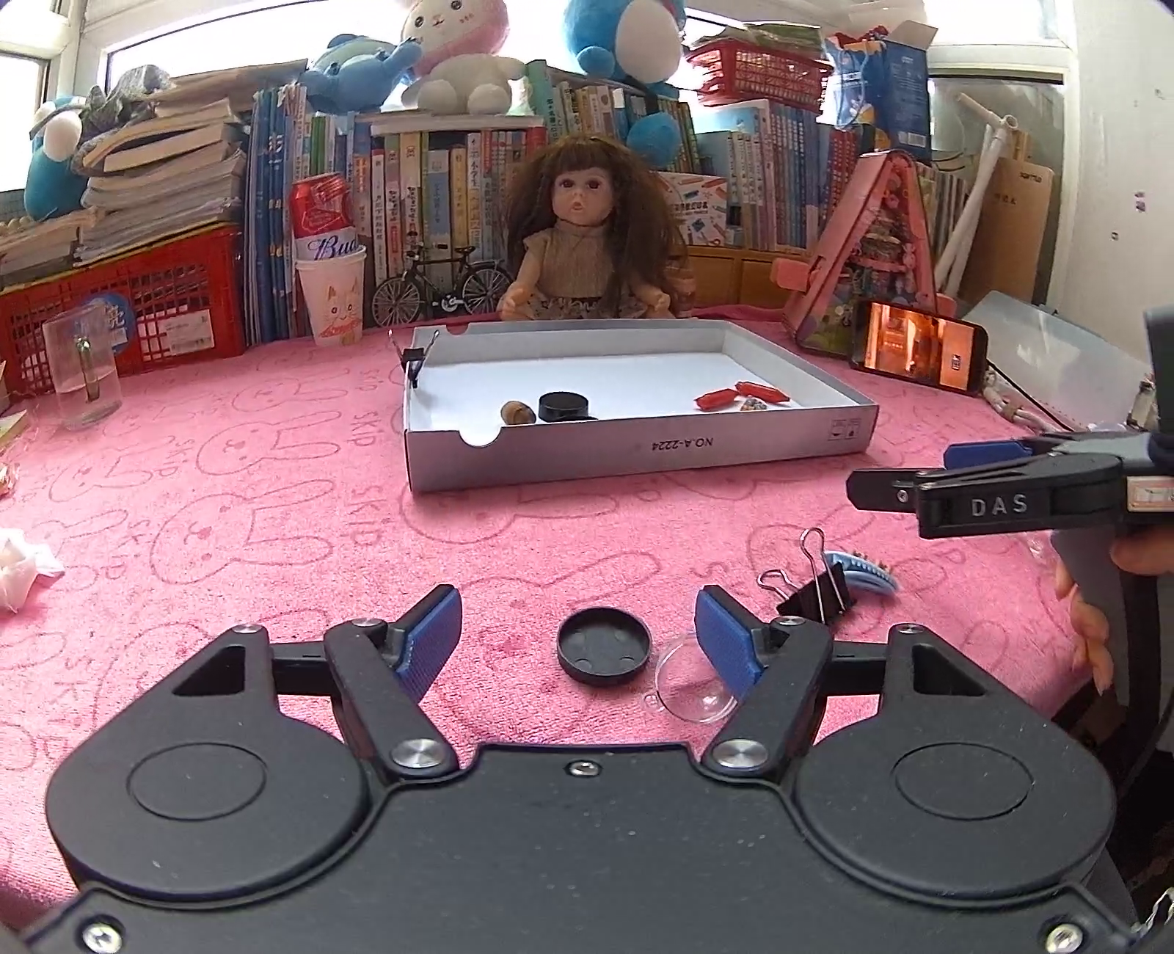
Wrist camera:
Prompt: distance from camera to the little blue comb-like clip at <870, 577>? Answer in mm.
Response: 213 millimetres

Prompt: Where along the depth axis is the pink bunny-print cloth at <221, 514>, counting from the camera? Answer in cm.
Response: 24.7 centimetres

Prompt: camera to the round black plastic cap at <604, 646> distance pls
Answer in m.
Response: 0.187 metres

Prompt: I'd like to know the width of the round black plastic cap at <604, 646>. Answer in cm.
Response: 3.3 centimetres

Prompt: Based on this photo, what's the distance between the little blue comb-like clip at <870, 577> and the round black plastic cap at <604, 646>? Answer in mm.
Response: 122 millimetres

